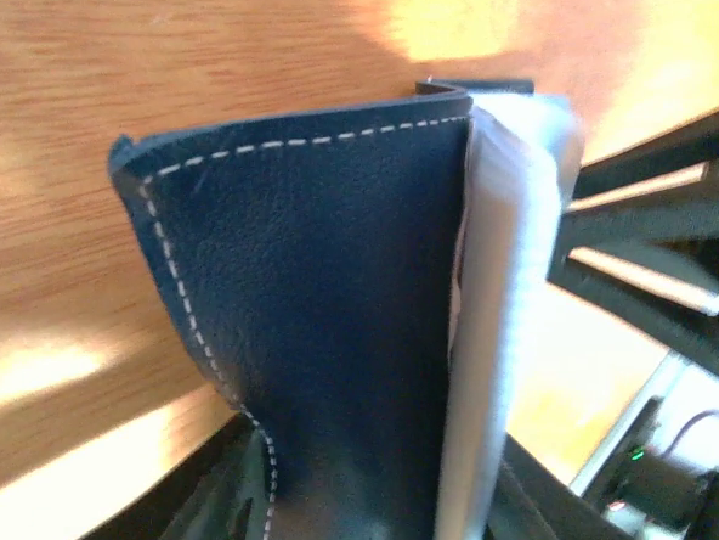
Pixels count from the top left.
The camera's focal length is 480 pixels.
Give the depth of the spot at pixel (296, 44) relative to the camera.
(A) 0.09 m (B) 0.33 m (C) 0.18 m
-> A
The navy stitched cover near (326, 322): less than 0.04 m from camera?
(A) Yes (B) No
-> B
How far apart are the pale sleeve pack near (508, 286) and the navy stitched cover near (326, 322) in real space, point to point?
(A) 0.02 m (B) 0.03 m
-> B
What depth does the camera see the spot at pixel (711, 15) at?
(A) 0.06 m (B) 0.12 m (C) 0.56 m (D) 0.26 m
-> D
